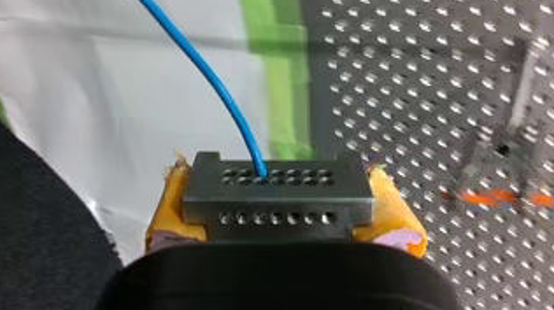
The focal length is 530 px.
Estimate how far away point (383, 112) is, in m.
0.40
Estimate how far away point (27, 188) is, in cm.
65.7
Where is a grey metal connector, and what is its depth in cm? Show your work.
Position in the image: (277, 186)
Opposite edges: (183, 197), (370, 197)
Apparent span = 370 − 183 = 187 px
True span ≈ 4.1 cm
Distance from the camera = focal length × true span / apparent span = 530 × 4.1 / 187 = 11.6 cm
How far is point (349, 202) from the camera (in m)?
0.11
